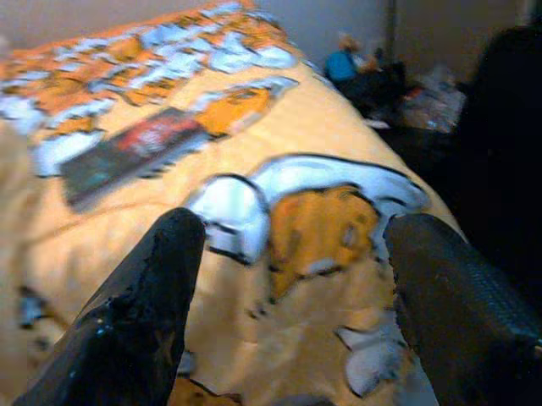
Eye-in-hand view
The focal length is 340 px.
So how far away from us is the blanket at 322,227 in this picture, in centimetres?
37.5

Do you think point 355,338 or point 235,52 is closer to the camera?
point 355,338

How much distance separates the camera from point 308,266, in centimetres?
39.1

